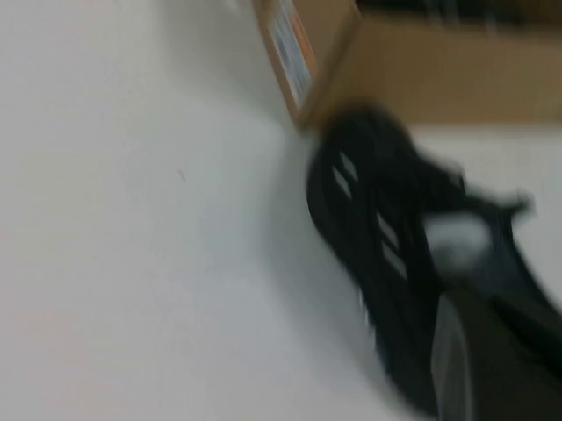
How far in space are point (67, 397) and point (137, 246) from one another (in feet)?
0.324

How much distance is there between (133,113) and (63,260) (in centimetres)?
13.5

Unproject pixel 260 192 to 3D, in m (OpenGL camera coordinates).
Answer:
(-0.013, 0.022, -0.396)

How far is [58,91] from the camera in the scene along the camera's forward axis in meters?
0.392

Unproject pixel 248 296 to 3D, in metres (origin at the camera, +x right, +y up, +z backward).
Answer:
(-0.019, -0.048, -0.341)

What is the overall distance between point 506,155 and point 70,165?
39.0 cm

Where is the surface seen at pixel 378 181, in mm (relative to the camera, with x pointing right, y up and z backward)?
(67, 27, -357)

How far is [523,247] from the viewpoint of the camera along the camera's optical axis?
446 mm

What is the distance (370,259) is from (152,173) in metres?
0.162

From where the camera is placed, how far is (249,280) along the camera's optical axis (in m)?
0.348

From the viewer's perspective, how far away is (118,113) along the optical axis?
1.305ft

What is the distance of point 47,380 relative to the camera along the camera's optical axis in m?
0.279

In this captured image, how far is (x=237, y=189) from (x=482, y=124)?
0.824 feet

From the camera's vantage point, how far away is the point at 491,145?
1.691ft

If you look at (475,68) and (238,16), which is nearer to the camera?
(475,68)

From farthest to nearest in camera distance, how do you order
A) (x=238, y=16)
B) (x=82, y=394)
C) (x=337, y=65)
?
1. (x=238, y=16)
2. (x=337, y=65)
3. (x=82, y=394)

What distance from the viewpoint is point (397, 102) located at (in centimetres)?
43.9

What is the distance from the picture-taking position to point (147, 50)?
44.7cm

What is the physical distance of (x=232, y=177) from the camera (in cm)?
39.6

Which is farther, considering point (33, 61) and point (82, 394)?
point (33, 61)

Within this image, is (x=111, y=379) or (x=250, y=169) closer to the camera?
(x=111, y=379)

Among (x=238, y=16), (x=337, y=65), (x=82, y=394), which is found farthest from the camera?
(x=238, y=16)

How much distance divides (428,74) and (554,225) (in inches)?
7.22
